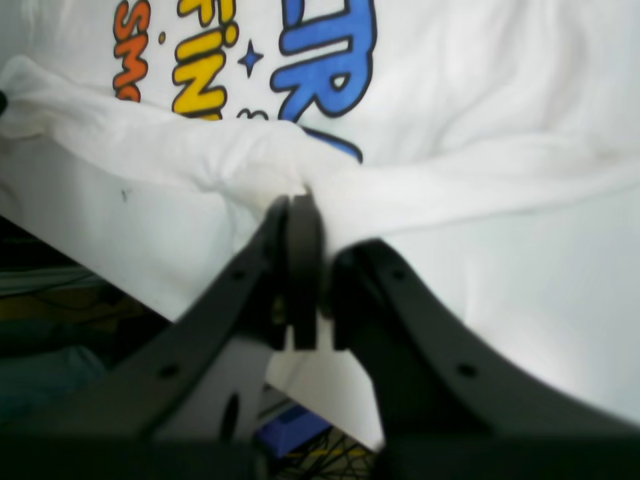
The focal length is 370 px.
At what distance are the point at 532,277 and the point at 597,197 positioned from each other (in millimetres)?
47

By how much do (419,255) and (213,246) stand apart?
0.181 meters

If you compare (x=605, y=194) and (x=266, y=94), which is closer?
(x=605, y=194)

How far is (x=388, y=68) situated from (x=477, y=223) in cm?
11.1

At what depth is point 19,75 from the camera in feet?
1.671

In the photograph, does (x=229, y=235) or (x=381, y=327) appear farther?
(x=229, y=235)

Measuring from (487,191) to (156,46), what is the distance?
0.340 metres

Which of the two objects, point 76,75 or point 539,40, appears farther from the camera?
point 76,75

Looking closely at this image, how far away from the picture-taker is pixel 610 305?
0.548 ft

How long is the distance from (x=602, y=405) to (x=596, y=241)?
0.251 feet

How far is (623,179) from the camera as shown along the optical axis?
0.165m

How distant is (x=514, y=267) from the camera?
18.8 centimetres

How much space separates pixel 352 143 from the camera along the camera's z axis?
0.241 m

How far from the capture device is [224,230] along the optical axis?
0.304 m

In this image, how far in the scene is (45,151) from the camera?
494 millimetres

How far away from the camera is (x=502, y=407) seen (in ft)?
0.169

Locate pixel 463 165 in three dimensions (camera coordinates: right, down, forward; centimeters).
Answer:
(7.7, -4.0, 19.8)

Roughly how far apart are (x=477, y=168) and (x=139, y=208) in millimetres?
320

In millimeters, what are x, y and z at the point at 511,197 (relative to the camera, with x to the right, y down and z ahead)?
(98, -22, 186)

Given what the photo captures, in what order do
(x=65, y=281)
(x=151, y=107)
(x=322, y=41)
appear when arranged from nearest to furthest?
(x=322, y=41), (x=151, y=107), (x=65, y=281)

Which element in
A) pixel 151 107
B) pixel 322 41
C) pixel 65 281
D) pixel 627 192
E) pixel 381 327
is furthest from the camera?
pixel 65 281

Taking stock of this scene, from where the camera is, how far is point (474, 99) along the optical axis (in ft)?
0.663

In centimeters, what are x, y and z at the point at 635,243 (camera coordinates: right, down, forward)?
(14.1, 0.1, 16.2)
